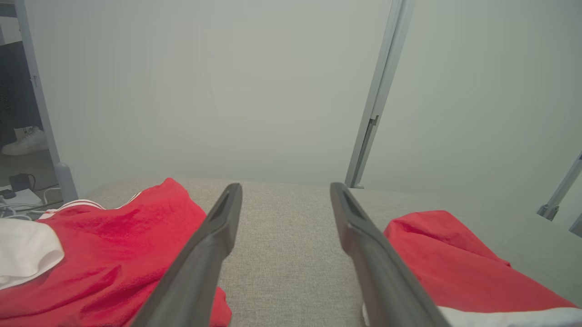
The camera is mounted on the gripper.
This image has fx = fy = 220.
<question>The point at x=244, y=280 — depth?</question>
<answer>around 238 millimeters</answer>
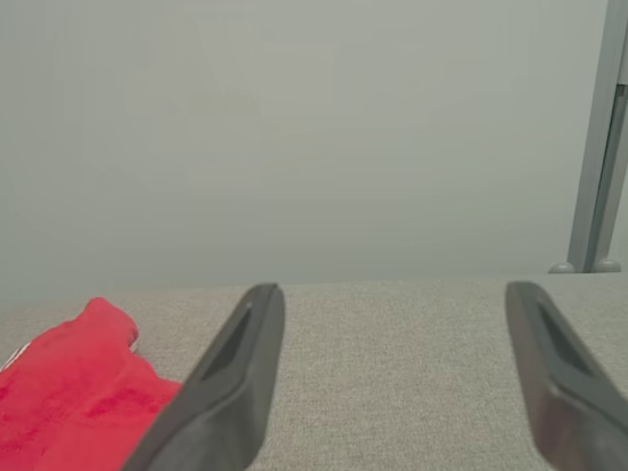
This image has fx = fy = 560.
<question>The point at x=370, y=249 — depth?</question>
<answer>around 736 millimeters</answer>
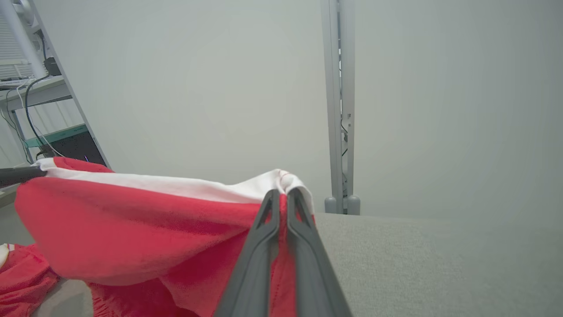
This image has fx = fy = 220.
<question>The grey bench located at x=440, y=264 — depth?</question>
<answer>around 282 millimeters</answer>
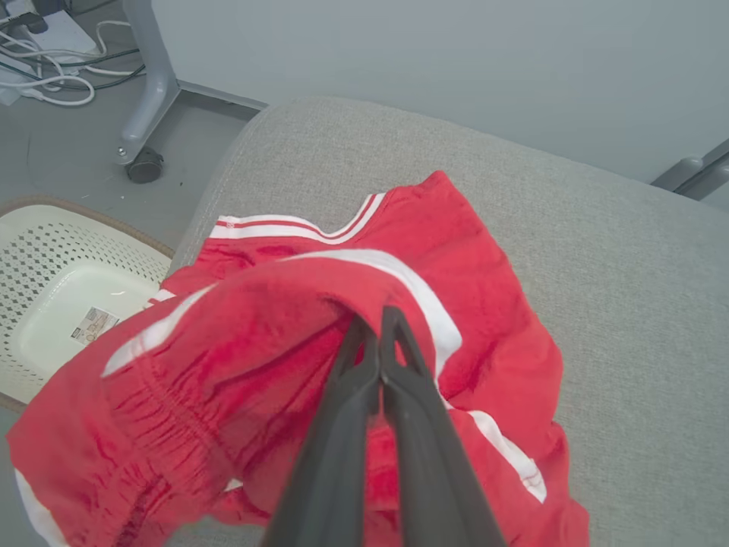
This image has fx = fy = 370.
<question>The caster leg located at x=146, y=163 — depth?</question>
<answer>around 687 millimeters</answer>
